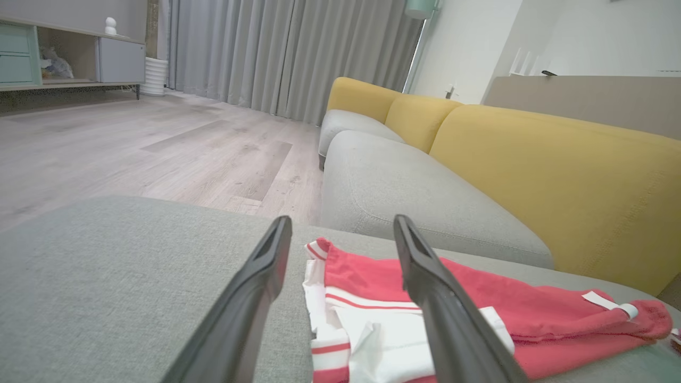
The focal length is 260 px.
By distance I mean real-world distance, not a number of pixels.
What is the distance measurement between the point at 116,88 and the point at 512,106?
333.6 centimetres

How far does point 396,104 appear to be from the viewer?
2.44 metres

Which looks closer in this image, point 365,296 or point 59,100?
point 365,296

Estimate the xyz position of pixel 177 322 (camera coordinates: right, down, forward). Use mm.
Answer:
(-119, 88, 187)

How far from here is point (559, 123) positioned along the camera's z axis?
32.35 inches

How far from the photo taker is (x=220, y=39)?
3052 millimetres

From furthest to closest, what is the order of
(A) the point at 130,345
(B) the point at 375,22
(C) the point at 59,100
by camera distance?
(B) the point at 375,22
(C) the point at 59,100
(A) the point at 130,345

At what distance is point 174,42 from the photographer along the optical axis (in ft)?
9.91

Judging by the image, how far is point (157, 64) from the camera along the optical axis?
8.065 ft

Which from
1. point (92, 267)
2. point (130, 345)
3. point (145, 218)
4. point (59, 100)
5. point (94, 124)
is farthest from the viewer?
point (59, 100)

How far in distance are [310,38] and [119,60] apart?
2017mm

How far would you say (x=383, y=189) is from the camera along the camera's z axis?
2.175 ft

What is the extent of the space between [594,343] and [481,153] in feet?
3.26

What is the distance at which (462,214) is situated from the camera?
25.23 inches

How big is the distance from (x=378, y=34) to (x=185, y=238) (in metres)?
3.63

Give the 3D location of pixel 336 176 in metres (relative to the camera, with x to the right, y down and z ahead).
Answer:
(-0.012, -0.087, 0.874)

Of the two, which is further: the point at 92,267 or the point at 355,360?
the point at 92,267

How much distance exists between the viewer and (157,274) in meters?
0.23

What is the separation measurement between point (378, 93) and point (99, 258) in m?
2.71

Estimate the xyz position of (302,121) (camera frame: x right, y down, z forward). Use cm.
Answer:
(-50.1, -110.2, 349.9)

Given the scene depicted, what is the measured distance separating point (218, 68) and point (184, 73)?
1.399ft

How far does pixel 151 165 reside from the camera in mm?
1223
